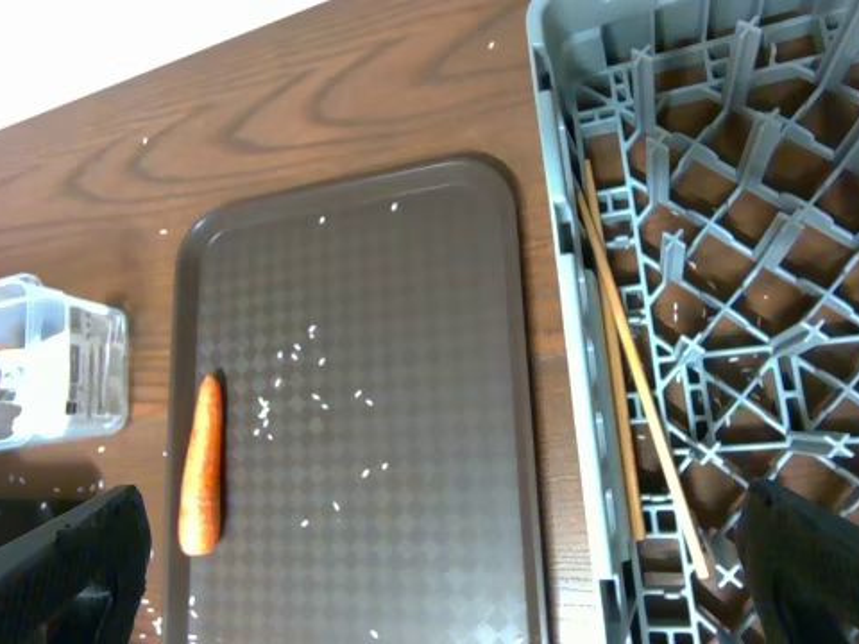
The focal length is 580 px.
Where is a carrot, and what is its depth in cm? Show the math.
Position in the image: (201, 494)
Opposite edges: (199, 555), (203, 382)
Apparent size = √((203 - 199)² + (555 - 382)²) = 173 px
Physical size ≈ 13.2 cm
Distance = focal length × physical size / apparent size = 580 × 13.2 / 173 = 44.3 cm
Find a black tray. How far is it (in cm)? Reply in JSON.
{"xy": [374, 260], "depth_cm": 44.9}
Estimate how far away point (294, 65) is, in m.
0.516
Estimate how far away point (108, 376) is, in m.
0.495
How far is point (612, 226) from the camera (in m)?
0.386
